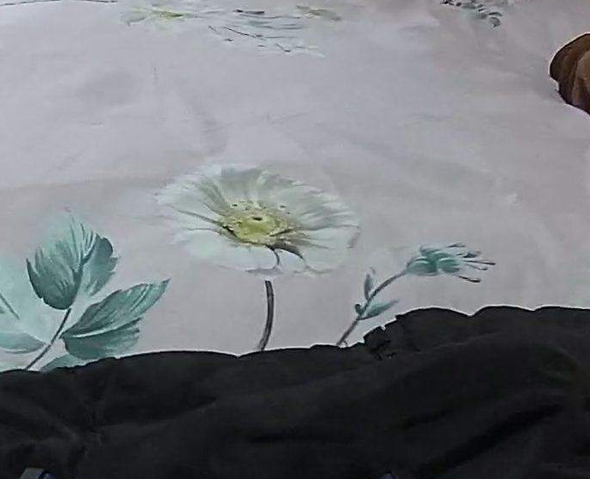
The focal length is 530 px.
Between the point at (139, 411) and the point at (228, 5), the one closer to the camera is the point at (139, 411).
Straight-line distance, the point at (16, 140) to the point at (139, 411): 233 millimetres.
The range from the camera to the point at (303, 257) is 263 millimetres.
Looking through the camera, the point at (216, 275) is about 240 millimetres away.
Of the point at (439, 68) and the point at (583, 417), the one with the larger depth is the point at (439, 68).
The camera depth at the point at (16, 140) is 294 millimetres.
distance from the point at (583, 417) to the point at (439, 68) is roughly 520 millimetres
